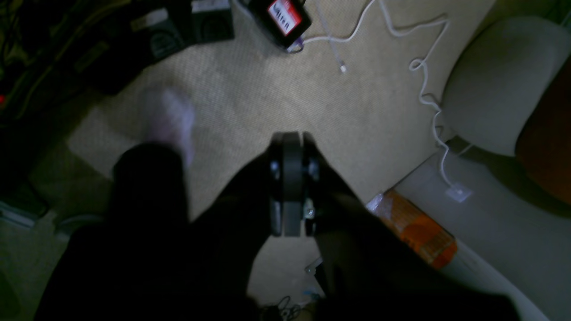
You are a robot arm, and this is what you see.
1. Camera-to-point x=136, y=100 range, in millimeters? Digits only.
214
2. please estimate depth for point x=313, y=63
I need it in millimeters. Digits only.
268
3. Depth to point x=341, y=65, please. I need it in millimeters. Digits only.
285
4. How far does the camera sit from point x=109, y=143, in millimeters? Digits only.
224
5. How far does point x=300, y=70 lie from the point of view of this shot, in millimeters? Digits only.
266
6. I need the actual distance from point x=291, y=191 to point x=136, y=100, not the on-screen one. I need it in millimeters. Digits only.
193
